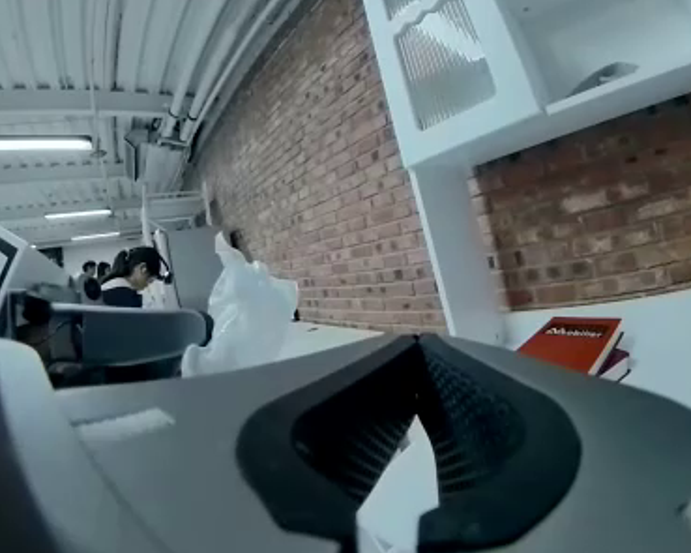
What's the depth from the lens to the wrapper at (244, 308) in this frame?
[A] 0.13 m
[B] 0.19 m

[B]

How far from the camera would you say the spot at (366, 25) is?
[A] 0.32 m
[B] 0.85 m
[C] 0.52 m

[B]

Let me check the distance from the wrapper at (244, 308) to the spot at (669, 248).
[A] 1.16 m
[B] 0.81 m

[B]

